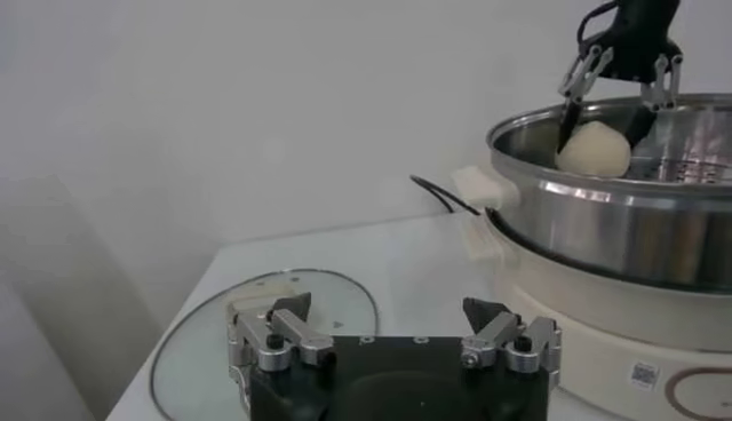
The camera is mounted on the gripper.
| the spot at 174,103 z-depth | 635 millimetres |
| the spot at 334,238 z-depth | 704 millimetres |
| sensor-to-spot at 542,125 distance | 441 millimetres |
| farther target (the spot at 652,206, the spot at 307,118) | The spot at 307,118 |
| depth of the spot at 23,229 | 720 millimetres |
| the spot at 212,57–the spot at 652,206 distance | 623 millimetres |
